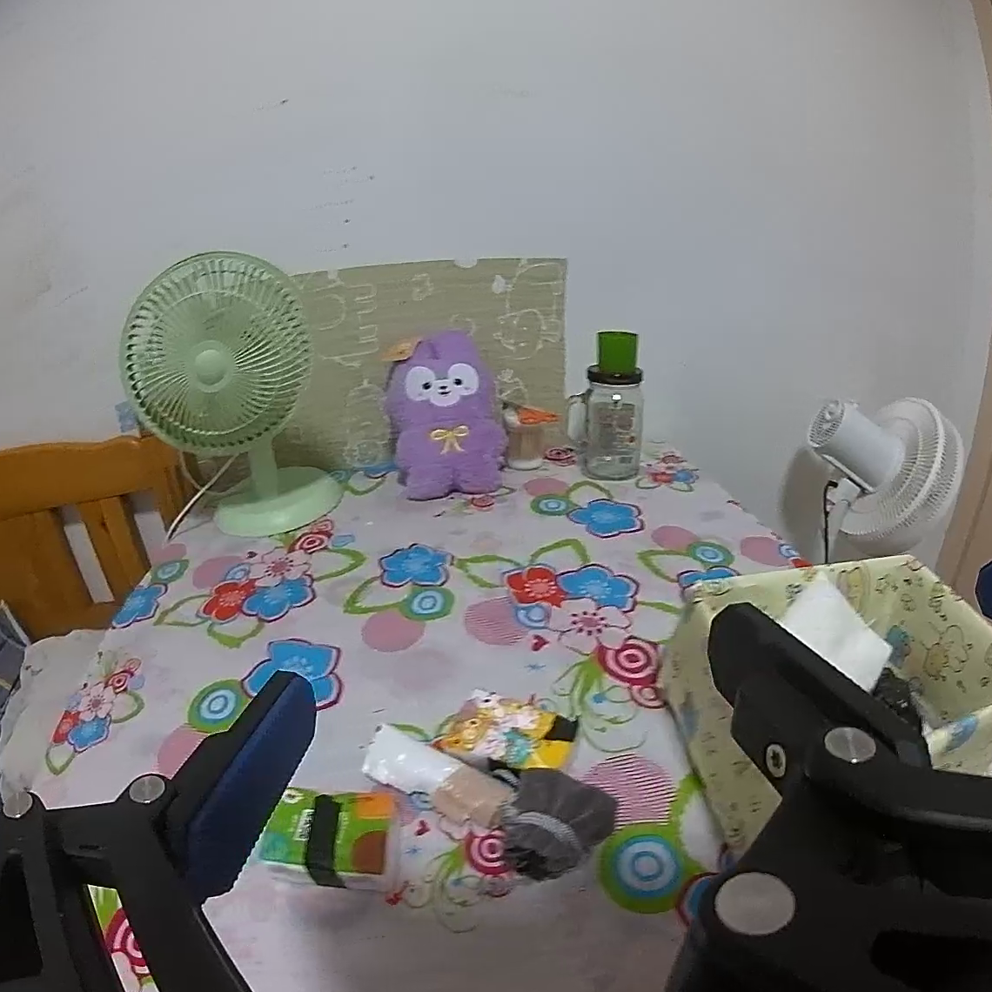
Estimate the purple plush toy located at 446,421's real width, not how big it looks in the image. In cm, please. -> 13.7
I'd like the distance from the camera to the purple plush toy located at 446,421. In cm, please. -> 62.2
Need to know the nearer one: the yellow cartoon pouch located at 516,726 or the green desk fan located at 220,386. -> yellow cartoon pouch
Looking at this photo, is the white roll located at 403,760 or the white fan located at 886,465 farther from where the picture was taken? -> white fan
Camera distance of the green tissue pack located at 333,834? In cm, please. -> 23.0
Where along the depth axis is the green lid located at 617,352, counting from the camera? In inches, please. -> 24.5
